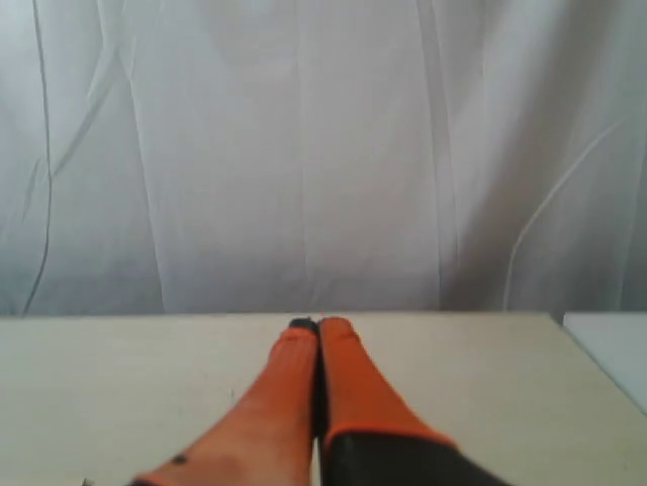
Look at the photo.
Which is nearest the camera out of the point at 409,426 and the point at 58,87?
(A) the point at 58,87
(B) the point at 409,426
(B)
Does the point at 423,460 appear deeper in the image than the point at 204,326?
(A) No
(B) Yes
(A)
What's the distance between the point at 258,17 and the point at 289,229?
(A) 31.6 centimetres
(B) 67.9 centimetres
(A)
